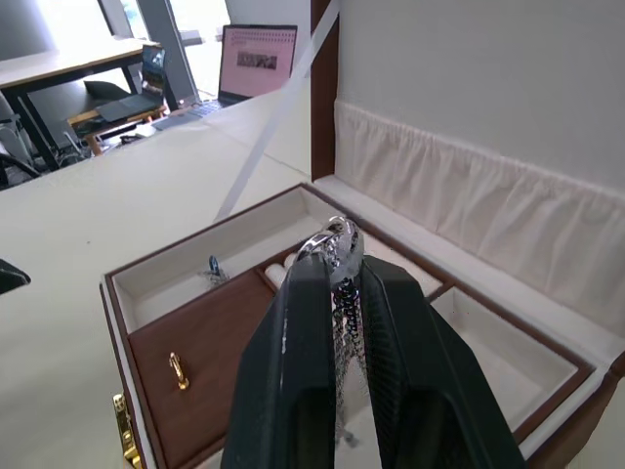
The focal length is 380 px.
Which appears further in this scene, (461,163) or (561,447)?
(461,163)

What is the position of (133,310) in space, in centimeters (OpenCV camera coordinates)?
(-11.7, 5.1, 24.7)

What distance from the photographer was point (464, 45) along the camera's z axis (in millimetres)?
182

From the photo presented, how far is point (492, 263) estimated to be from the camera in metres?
0.20

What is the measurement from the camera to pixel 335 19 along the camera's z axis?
250mm

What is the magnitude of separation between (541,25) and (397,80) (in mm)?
84

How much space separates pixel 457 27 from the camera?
0.18 metres

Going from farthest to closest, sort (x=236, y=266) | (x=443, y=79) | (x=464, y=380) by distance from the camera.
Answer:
(x=236, y=266)
(x=443, y=79)
(x=464, y=380)

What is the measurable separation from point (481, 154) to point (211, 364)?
0.544ft

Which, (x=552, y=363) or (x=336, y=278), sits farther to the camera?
(x=552, y=363)

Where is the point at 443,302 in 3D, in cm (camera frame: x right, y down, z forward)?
(6.5, 3.4, 18.7)

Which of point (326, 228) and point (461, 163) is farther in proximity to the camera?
point (461, 163)

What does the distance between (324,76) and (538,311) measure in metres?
0.20

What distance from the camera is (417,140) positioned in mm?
223

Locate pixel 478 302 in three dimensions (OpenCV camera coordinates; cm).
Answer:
(7.9, 3.3, 18.0)

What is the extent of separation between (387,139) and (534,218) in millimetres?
102

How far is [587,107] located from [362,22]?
14.1cm

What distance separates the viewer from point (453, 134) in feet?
0.66

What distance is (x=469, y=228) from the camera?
211mm

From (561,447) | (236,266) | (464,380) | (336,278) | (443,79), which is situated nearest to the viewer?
(464,380)

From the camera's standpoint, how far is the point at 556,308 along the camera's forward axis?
0.572 feet

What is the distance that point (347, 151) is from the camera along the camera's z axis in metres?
0.29

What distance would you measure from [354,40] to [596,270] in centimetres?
18.8
